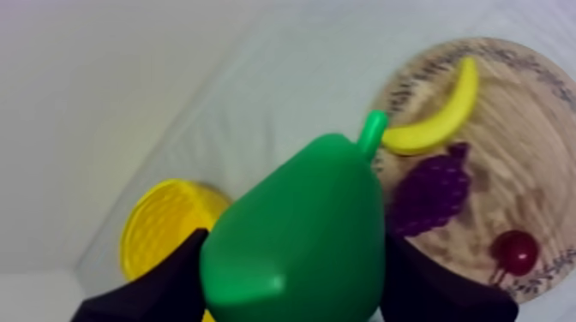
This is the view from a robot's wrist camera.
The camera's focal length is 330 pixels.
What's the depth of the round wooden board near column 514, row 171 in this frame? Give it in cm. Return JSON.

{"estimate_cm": 32.8}

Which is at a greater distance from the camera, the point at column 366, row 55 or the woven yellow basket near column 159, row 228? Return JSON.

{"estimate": "woven yellow basket near column 159, row 228"}

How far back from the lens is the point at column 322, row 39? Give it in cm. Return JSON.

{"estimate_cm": 44.7}

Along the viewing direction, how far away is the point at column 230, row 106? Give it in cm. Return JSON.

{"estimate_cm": 50.9}

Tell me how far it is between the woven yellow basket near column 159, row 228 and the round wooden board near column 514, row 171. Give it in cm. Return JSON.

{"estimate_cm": 50.7}

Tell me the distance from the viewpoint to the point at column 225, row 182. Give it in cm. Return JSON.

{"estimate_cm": 49.7}

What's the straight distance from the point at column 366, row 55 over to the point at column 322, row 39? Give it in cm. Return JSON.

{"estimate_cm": 6.9}

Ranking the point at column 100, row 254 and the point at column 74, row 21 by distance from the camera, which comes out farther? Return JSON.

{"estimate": "point at column 100, row 254"}

